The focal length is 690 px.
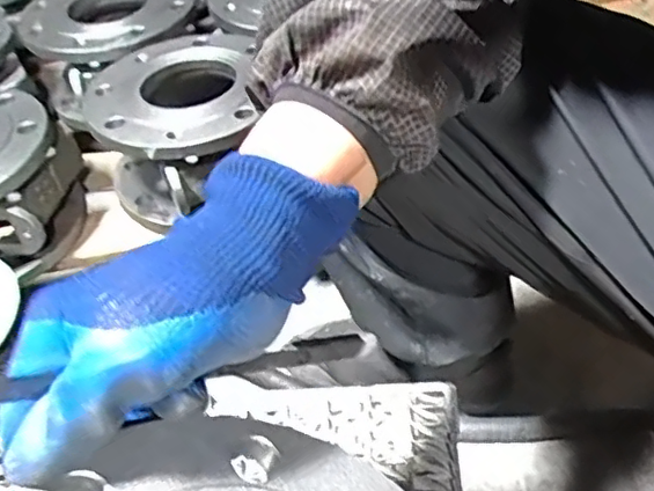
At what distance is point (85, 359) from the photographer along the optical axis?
0.23m

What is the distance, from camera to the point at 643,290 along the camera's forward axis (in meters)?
0.34

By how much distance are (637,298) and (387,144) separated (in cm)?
16.1

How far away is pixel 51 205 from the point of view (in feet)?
2.21

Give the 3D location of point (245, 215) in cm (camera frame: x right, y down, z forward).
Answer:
(-3.0, -1.1, 25.3)

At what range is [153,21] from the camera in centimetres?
78.6

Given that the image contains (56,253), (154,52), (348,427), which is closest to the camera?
(348,427)

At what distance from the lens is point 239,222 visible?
253mm

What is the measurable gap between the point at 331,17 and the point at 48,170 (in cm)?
50.7

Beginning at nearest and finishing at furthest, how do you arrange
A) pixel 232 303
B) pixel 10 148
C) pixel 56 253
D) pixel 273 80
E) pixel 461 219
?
1. pixel 232 303
2. pixel 273 80
3. pixel 461 219
4. pixel 10 148
5. pixel 56 253

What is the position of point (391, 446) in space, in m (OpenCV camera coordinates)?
(0.043, 0.133, 0.453)

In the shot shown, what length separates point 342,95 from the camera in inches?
10.65

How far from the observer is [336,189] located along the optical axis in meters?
0.27

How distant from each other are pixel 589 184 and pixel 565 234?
29 millimetres

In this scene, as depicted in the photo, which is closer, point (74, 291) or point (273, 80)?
point (74, 291)

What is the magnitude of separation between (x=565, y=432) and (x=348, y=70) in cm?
51.8

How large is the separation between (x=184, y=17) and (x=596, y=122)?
607 mm

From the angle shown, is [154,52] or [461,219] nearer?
[461,219]

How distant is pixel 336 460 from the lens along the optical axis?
0.975 feet

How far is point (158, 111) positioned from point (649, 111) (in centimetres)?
44.8

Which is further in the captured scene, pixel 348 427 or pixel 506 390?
pixel 506 390

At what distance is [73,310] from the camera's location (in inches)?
9.47

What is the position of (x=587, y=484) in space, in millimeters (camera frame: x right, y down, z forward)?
(240, 221, 625)
